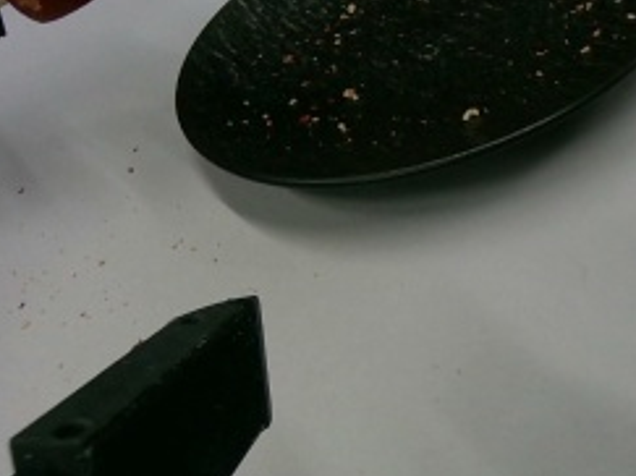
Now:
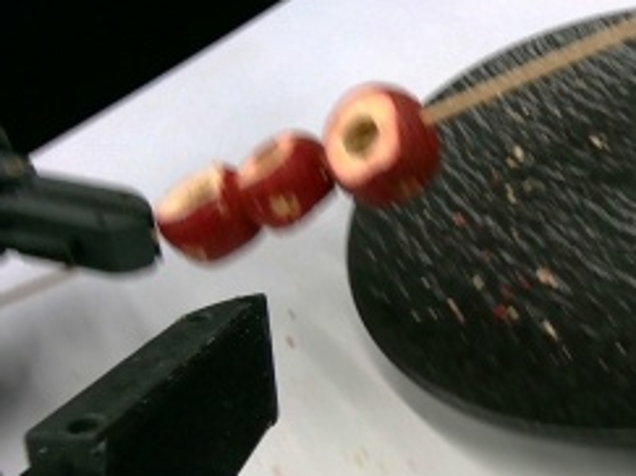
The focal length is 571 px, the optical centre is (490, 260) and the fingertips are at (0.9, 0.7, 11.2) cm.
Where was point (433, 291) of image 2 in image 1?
[250, 108]
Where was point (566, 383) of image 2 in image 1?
[341, 156]
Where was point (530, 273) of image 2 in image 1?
[337, 93]
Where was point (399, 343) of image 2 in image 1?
[209, 139]
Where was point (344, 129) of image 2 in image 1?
out of view
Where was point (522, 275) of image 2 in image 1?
[330, 96]
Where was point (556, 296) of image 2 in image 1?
[354, 107]
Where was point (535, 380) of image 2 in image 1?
[316, 156]
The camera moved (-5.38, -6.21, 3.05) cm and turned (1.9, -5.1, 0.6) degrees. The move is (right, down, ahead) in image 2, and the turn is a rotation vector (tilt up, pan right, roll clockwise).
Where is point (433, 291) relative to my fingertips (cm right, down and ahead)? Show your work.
In image 1: (250, 108)
Lens distortion: small
Without the rotation = (250, 108) rotated by (-1.9, 5.1, -0.6) degrees = (308, 135)
Shift in y = 135 − 291 = -156 px
Pixels from centre = 135 − 260 = -125 px
Depth = (focal length × move down − pixels from centre × move ahead) / shift = (571 × (-6.21) − (-125) × 3.05) / (-156) = (-3545.91 − (-381.25)) / (-156) = -3164.66 / (-156) = 20.3 cm
Right of the camera = (x − centre x) × depth / focal length = (433 − 490) × 20.3 / 571 = -2.0 cm
Down from the camera = (y − centre y) × depth / focal length = (291 − 260) × 20.3 / 571 = 1.1 cm
Offset = (right, down, depth) − fingertips = (-2.0, 1.1, 20.3) − (0.9, 0.7, 11.2) = (-2.9, 0.4, 9.1) cm
Between the fingers? no
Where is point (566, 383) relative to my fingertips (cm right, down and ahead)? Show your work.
In image 1: (341, 156)
Lens distortion: small
Without the rotation = (341, 156) rotated by (-1.9, 5.1, -0.6) degrees = (394, 178)
Shift in y = 178 − 383 = -205 px
Pixels from centre = 178 − 260 = -82 px
Depth = (focal length × move down − pixels from centre × move ahead) / shift = (571 × (-6.21) − (-82) × 3.05) / (-205) = (-3545.91 − (-250.1)) / (-205) = -3295.81 / (-205) = 16.1 cm
Right of the camera = (x − centre x) × depth / focal length = (566 − 490) × 16.1 / 571 = 2.1 cm
Down from the camera = (y − centre y) × depth / focal length = (383 − 260) × 16.1 / 571 = 3.5 cm
Offset = (right, down, depth) − fingertips = (2.1, 3.5, 16.1) − (0.9, 0.7, 11.2) = (1.2, 2.8, 4.9) cm
Between the fingers? no
